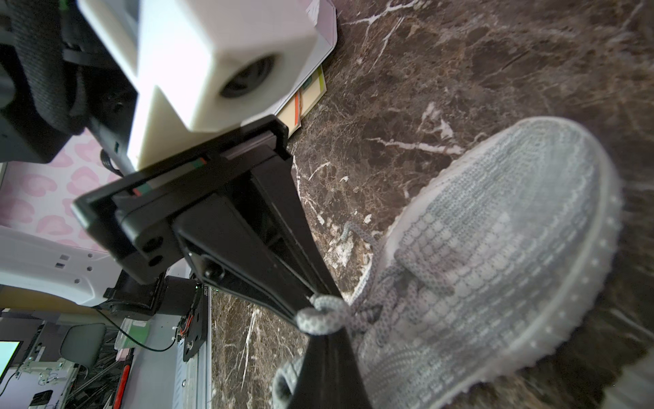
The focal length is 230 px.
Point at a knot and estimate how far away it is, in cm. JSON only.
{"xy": [321, 320], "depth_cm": 8.2}
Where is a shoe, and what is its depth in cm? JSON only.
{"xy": [480, 286], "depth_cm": 10.1}
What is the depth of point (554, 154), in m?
0.106
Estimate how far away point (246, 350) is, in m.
0.288
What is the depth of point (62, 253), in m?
0.304
